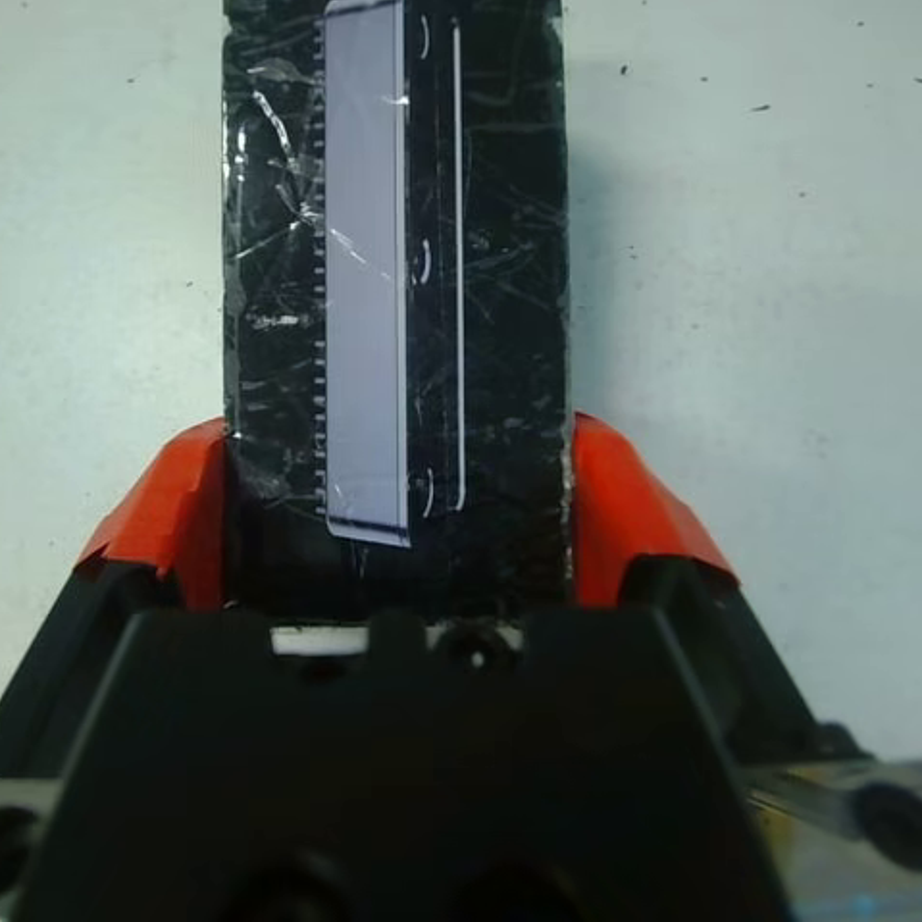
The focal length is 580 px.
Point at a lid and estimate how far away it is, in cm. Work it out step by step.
Position in the image: (397, 230)
Edges: (227, 307), (567, 304)
Apparent size = √((567 - 227)² + (307 - 304)²) = 340 px
Actual size ≈ 6.1 cm
Distance = focal length × actual size / apparent size = 580 × 6.1 / 340 = 10.4 cm
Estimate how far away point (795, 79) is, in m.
0.14
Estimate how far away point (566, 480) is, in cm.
10.1
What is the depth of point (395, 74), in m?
0.10
